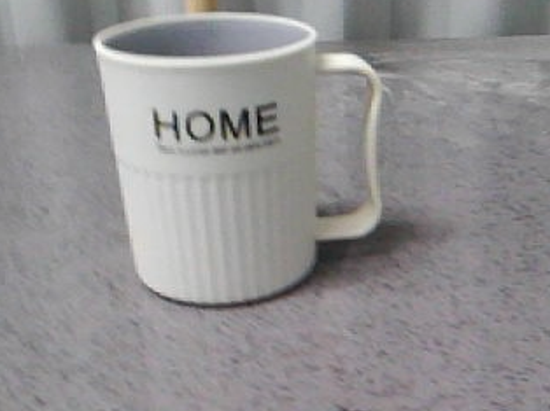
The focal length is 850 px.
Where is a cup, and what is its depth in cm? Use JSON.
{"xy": [207, 91], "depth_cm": 28.5}
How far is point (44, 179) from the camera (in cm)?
45.0
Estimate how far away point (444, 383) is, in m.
0.28
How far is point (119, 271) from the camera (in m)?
0.35
